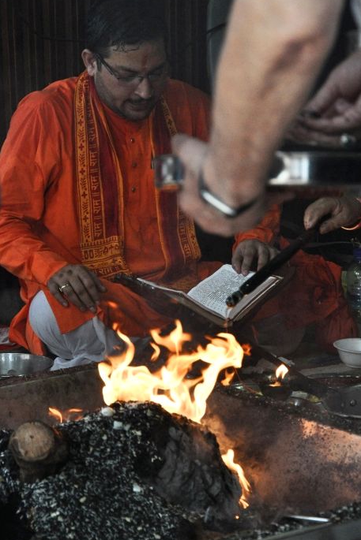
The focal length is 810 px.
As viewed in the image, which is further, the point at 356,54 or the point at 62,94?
the point at 62,94

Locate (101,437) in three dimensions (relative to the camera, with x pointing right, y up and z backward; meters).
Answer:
(-0.23, -0.49, -2.38)

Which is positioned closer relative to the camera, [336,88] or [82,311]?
[336,88]

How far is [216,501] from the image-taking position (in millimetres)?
2398

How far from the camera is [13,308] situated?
229 inches

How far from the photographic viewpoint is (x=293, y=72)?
109 centimetres

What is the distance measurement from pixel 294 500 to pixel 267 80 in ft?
5.54

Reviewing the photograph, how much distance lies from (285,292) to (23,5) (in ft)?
8.32

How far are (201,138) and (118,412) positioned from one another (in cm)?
286

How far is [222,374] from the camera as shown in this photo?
10.6 feet

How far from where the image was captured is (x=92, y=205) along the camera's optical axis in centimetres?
455

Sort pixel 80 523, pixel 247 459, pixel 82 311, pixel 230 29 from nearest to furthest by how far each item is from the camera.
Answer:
pixel 230 29, pixel 80 523, pixel 247 459, pixel 82 311

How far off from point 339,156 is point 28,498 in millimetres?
1475

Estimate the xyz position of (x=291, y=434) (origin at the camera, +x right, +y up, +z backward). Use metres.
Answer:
(0.35, -0.52, -2.55)

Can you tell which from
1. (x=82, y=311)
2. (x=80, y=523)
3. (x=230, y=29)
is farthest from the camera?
(x=82, y=311)

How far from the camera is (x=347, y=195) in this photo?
439 centimetres

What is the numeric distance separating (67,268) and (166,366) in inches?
45.7

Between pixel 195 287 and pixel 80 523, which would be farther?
pixel 195 287

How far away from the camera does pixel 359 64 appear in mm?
1276

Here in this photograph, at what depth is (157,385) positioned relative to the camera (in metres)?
2.97

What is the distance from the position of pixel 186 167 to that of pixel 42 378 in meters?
1.80

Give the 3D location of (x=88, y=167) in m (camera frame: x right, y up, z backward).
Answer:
(-0.52, 0.58, -4.55)

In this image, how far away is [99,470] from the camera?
2.29 meters
